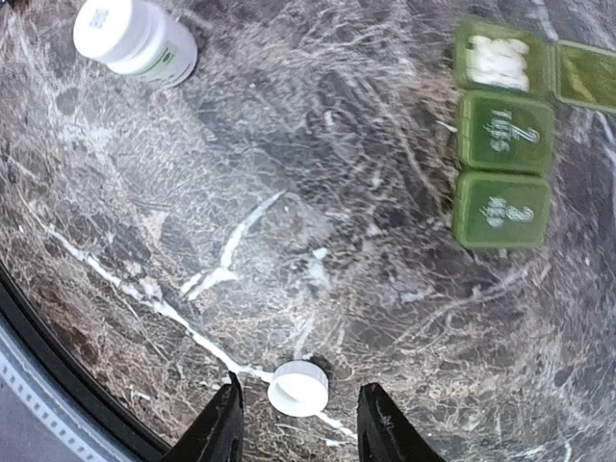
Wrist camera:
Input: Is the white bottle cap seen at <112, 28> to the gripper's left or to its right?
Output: left
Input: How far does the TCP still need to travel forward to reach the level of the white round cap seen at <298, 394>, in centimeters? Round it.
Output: 4cm
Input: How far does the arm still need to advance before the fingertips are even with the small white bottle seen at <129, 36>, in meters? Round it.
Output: 0.04m
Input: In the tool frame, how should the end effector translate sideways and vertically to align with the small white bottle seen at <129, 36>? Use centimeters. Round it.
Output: 5cm to the left; 11cm up
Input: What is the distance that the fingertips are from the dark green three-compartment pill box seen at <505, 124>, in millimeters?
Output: 116mm
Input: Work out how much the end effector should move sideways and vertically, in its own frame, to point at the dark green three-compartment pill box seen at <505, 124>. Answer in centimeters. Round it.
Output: 7cm to the right; 8cm up
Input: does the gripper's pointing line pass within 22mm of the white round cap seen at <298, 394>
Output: nope
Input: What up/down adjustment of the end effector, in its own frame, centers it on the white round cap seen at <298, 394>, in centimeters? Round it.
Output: 5cm down
